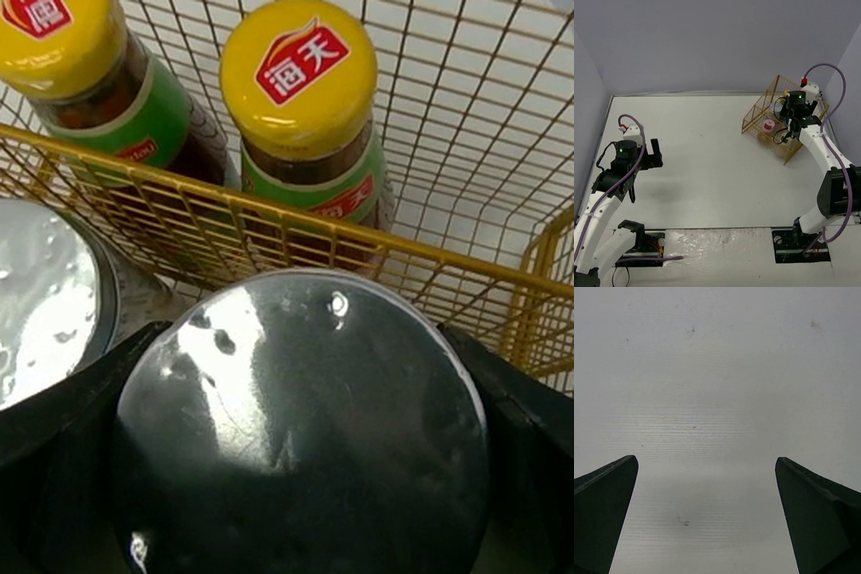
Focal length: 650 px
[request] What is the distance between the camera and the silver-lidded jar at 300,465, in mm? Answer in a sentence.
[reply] The silver-lidded jar at 300,465 sits about 90 millimeters away.
